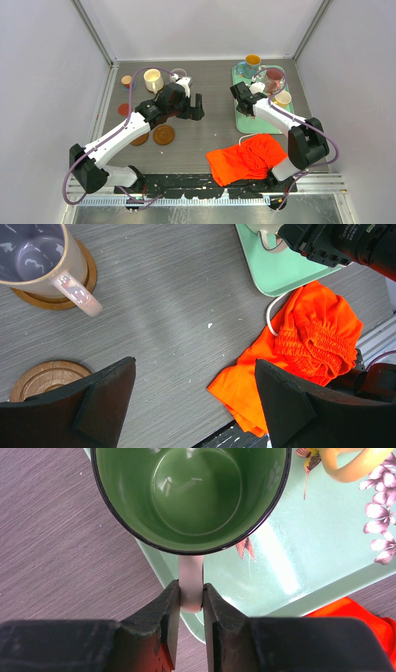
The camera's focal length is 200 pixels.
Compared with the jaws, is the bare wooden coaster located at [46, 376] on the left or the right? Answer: Left
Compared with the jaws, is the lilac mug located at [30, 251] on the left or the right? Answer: Left
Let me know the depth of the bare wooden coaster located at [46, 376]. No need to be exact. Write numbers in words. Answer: Eleven inches
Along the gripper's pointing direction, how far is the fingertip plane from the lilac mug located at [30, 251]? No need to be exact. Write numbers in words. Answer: Seven inches
